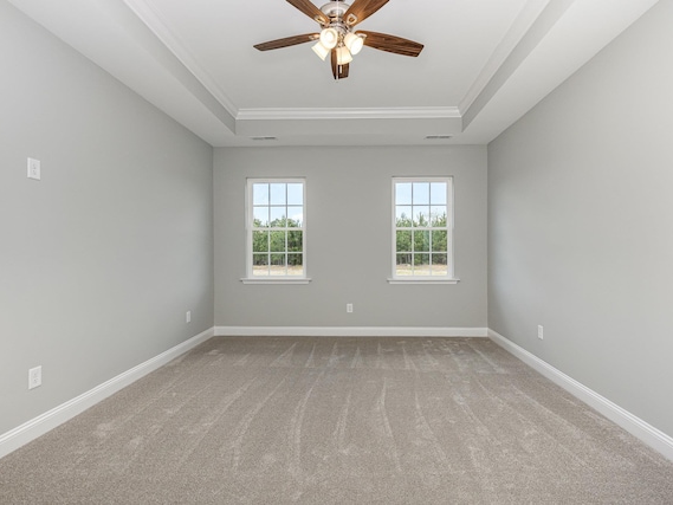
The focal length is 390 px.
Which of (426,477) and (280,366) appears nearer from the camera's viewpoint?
(426,477)

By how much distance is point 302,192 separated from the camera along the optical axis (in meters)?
5.43

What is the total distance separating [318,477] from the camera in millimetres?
2021

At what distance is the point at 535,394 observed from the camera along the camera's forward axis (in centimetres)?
313

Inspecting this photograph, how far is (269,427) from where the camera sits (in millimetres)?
2591

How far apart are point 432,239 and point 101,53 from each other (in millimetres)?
4114

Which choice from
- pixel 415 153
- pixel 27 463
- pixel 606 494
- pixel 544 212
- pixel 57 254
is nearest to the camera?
pixel 606 494

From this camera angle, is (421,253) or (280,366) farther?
(421,253)

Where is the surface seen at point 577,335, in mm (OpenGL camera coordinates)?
(1925, -660, -3097)

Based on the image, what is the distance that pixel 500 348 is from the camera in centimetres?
462

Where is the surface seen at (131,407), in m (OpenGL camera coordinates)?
(-1.51, -1.15, -2.96)

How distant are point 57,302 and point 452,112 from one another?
14.2 ft

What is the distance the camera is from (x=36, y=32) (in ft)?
8.21

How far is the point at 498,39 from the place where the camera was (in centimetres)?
314

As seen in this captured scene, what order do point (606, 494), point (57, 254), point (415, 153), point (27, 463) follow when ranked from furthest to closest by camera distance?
point (415, 153) → point (57, 254) → point (27, 463) → point (606, 494)

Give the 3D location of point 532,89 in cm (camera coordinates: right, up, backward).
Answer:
(171, 142, -338)

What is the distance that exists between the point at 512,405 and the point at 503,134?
3.17 meters

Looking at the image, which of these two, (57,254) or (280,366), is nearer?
(57,254)

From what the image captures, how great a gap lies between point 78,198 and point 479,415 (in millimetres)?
3246

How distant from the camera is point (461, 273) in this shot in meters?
5.27

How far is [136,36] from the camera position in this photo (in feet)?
8.92

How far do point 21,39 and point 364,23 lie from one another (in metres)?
2.22

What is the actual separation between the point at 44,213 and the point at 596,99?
152 inches
